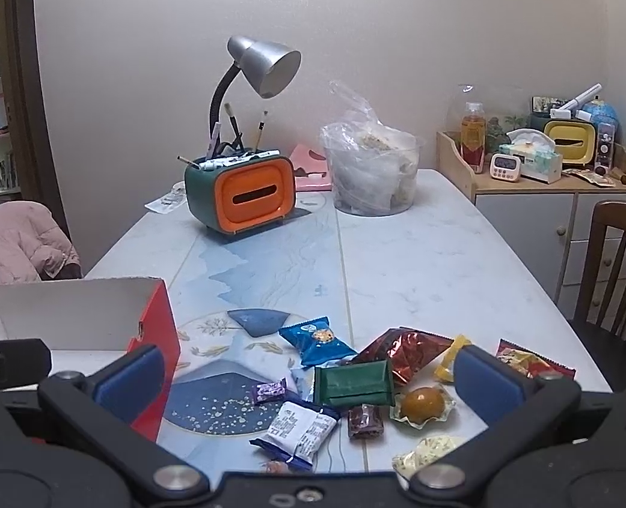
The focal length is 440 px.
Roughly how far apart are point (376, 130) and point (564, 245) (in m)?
0.590

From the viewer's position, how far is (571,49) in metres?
1.128

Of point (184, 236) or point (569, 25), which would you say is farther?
point (569, 25)

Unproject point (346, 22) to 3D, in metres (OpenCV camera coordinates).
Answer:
(0.094, -0.652, 1.141)

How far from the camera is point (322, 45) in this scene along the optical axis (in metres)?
1.171

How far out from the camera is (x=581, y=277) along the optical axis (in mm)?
1083

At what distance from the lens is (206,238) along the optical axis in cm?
88.8

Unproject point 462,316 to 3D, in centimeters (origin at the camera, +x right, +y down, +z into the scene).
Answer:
(20.7, 8.8, 59.6)

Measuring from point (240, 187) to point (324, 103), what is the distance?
1.771 feet

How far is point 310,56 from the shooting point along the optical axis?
46.72 inches

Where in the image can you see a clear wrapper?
[423,403]

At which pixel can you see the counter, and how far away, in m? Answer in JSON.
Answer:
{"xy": [441, 256], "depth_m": 0.761}

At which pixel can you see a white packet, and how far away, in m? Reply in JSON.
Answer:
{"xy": [300, 430], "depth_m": 0.408}

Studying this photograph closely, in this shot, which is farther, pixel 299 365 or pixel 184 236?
pixel 184 236

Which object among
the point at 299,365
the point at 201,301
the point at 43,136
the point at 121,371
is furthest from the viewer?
the point at 43,136

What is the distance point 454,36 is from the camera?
3.749 feet

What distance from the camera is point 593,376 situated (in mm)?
450

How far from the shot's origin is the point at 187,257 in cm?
80.8

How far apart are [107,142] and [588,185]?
4.660 feet

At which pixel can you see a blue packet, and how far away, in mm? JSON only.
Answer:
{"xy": [318, 343], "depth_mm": 509}

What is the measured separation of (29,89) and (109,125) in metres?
1.700

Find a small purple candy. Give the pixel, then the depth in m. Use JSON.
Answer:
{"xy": [271, 391], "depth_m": 0.472}

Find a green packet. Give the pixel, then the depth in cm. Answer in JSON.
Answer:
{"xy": [354, 384], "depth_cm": 44.6}
